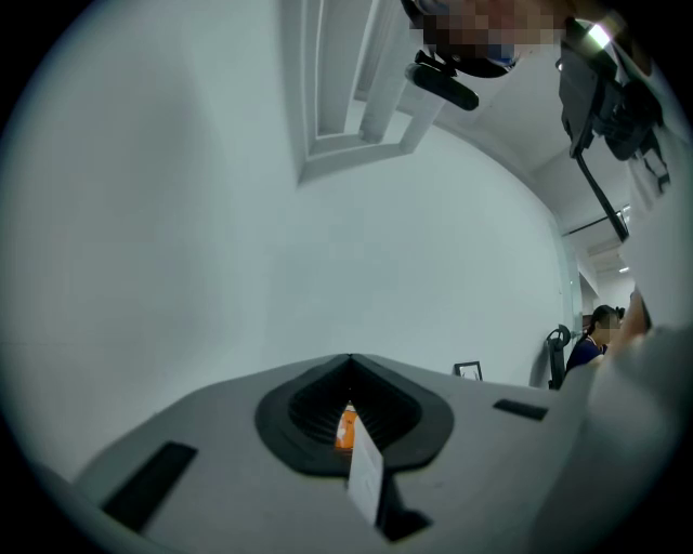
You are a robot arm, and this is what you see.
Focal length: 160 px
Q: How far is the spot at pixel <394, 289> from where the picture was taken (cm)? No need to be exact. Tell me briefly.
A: The camera is separated from the spot at pixel <394, 289> by 53 cm.
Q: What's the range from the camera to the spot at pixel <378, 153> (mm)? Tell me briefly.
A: Measured from the camera, the spot at pixel <378, 153> is 628 mm away.
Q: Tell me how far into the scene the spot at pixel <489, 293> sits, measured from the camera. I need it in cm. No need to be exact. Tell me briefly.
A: Relative to the camera, the spot at pixel <489, 293> sits at a depth of 62 cm.
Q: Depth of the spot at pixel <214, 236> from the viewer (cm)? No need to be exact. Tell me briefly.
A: Looking through the camera, the spot at pixel <214, 236> is about 19 cm away.
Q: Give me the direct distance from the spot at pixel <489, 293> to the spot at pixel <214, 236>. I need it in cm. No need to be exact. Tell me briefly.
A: Straight-line distance, the spot at pixel <489, 293> to the spot at pixel <214, 236>: 97 cm.
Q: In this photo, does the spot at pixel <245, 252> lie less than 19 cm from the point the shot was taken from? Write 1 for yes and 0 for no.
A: 0
